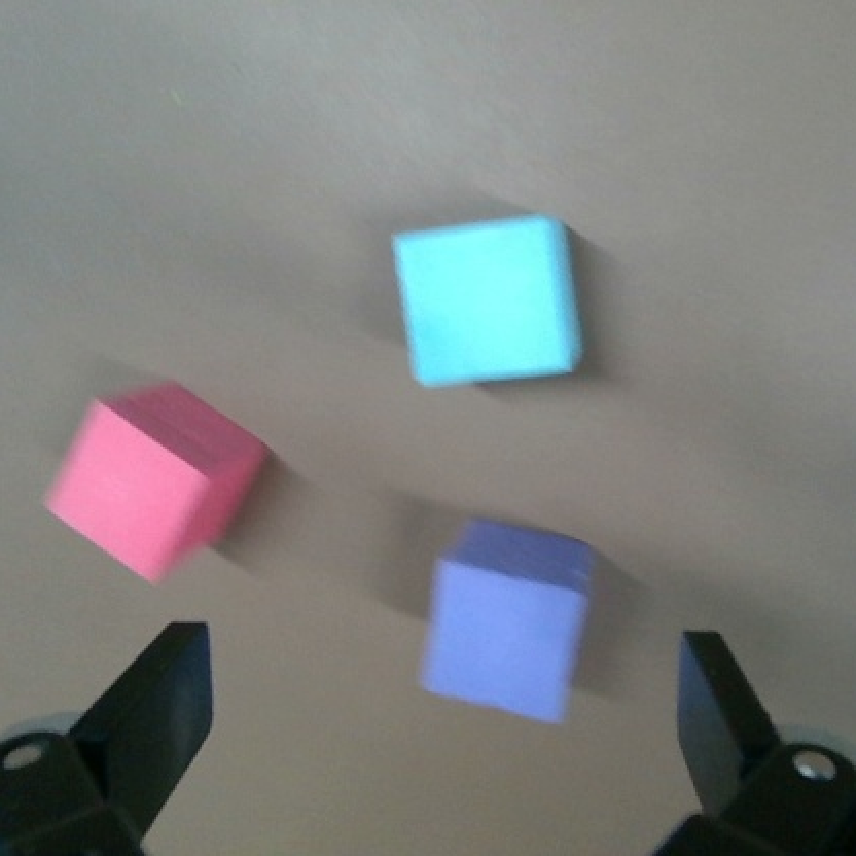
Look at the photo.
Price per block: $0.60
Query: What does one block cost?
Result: $0.60
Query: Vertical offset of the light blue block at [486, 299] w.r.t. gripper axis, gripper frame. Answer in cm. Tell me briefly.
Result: About 7.7 centimetres up.
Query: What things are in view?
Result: A pink block, a light blue block, a purple-blue block and two black gripper fingers are in view.
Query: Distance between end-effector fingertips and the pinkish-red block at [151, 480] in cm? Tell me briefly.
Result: 22.9 centimetres from the fingertips.
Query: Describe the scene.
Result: Three coloured blocks, one pink, one light blue and one purple-blue, sit apart on a plain greyish-brown surface. Two black gripper fingers reach in from the bottom corners. The picture is slightly blurry, and the blocks cast soft shadows.
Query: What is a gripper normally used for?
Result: It is used for grasping and holding objects so they can be moved.
